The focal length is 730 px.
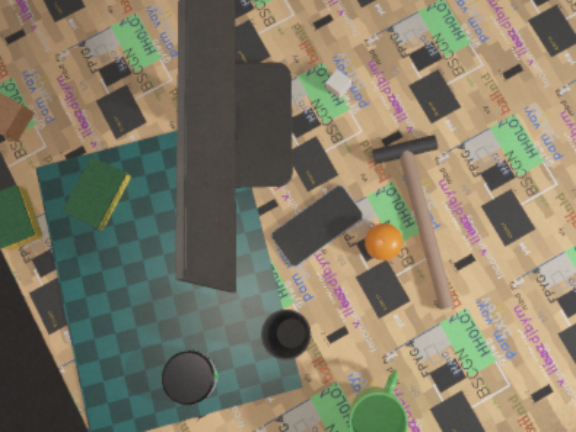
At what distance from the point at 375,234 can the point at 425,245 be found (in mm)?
91

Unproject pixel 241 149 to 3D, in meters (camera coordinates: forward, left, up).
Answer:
(1.259, 0.079, 0.113)

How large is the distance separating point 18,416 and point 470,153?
137.3 cm

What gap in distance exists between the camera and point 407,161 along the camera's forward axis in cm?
121.9

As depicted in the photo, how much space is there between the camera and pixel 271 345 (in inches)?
45.41

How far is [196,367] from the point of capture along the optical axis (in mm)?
1189

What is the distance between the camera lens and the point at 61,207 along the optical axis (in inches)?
50.40

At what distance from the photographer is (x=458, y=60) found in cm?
126.3

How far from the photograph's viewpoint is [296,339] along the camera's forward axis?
1.212 metres

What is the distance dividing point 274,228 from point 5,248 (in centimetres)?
44.5

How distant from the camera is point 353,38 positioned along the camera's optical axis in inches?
50.54

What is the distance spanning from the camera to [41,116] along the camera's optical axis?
1.309 metres

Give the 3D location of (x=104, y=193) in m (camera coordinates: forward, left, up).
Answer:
(1.246, 0.304, 0.038)

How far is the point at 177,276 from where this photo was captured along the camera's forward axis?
0.766 m

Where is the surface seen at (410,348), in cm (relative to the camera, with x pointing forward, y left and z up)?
(120.1, -20.2, -21.7)
